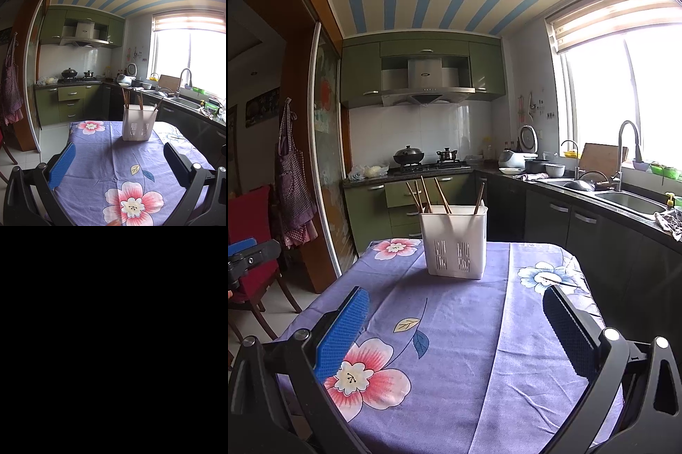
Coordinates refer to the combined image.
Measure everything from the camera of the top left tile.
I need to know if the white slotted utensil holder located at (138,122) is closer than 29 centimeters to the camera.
No
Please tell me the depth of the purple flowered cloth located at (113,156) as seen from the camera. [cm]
The camera is 38.2 centimeters from the purple flowered cloth located at (113,156).
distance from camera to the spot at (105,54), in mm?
Roughly 2368 millimeters from the viewpoint.
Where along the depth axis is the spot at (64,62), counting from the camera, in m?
Around 1.910 meters.
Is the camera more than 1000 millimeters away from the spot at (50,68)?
Yes
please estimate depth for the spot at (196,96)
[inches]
The camera is 43.2 inches from the spot at (196,96).
